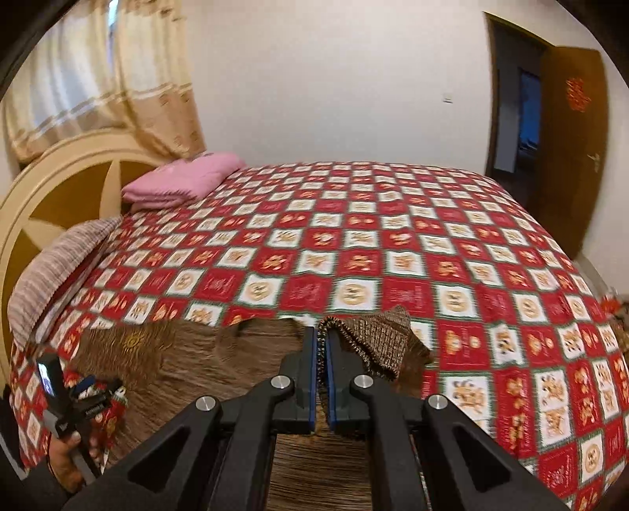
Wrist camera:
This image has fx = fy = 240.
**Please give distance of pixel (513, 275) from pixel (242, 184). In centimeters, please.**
~109 centimeters

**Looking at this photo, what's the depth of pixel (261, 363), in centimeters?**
~33 centimeters

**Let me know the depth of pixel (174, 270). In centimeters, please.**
~54 centimeters

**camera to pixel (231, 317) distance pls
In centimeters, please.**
~41 centimeters

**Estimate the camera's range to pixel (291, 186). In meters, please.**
~0.91 meters

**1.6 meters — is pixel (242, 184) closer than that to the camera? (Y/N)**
Y

